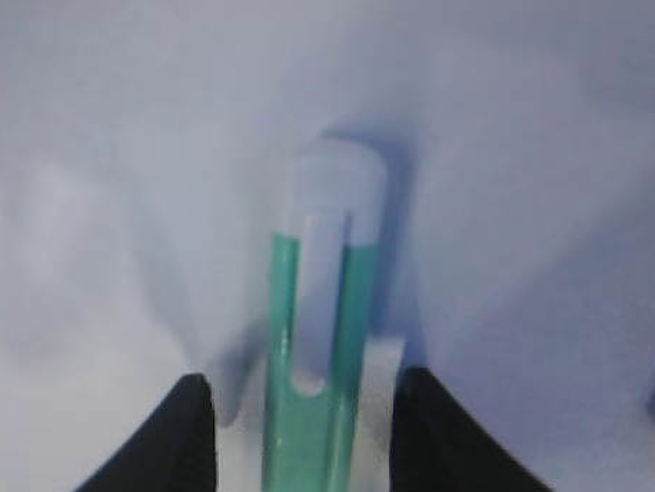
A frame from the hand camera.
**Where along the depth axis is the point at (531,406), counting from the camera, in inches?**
About 4.6 inches

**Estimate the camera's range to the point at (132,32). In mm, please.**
About 103 millimeters

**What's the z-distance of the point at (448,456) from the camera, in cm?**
About 8.8 centimeters

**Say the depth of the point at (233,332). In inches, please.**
About 4.8 inches

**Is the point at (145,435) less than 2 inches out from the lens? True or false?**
False

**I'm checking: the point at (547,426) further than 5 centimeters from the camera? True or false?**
True

